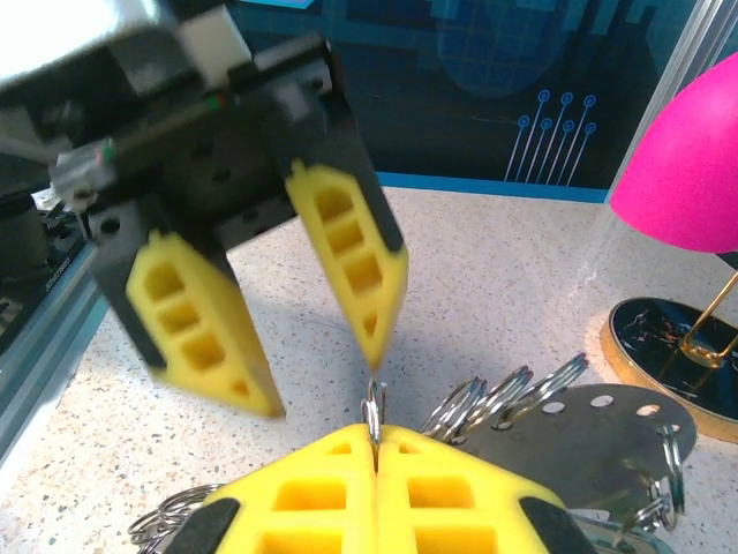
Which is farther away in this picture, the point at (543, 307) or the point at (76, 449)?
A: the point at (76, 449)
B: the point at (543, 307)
B
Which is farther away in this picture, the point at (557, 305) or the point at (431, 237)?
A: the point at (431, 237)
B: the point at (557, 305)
A
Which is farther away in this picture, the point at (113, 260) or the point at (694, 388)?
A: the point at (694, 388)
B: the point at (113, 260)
A
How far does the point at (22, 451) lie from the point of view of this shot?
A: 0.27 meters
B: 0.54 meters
A
